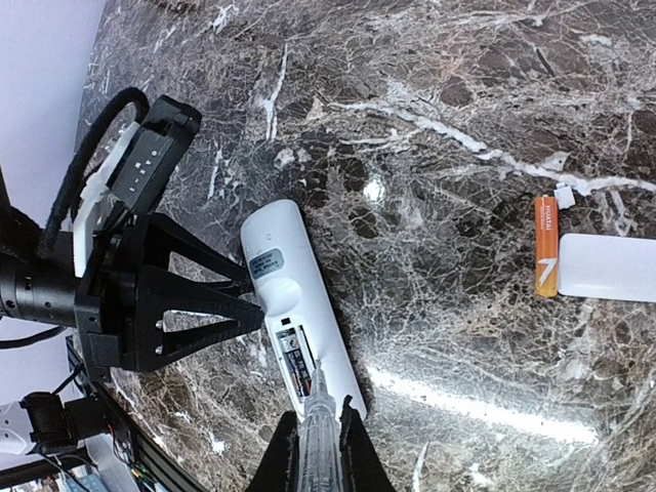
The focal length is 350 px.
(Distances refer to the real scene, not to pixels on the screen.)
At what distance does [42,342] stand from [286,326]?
63.0 cm

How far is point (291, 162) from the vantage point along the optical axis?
214 millimetres

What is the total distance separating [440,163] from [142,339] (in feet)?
0.58

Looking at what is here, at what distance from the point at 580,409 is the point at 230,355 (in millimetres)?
234

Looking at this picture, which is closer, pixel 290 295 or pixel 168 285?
pixel 168 285

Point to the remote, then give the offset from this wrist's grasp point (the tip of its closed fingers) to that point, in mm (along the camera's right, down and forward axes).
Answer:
[306,297], offset (-7, -24, 96)

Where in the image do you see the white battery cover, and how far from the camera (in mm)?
[611,269], 116 mm

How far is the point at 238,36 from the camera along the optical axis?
242 mm

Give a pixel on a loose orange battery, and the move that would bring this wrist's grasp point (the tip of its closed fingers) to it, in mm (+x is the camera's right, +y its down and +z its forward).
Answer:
(546, 246), offset (96, -52, 34)

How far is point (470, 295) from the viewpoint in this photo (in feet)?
0.51

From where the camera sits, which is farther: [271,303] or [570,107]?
[271,303]

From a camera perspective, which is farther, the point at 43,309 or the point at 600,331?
the point at 43,309

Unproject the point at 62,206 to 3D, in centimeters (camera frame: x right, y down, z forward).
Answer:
(-10.0, -1.6, 11.1)

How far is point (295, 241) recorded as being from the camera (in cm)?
19.6

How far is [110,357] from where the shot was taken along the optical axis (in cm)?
14.9

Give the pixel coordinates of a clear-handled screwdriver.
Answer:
(320,441)

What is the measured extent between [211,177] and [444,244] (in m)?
0.18

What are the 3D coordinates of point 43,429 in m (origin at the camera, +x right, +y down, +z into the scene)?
(-0.361, 0.240, 0.318)

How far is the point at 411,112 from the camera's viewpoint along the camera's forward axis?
0.553 ft

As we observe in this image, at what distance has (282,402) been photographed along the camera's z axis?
0.745 feet

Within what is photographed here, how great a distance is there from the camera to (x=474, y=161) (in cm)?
15.2
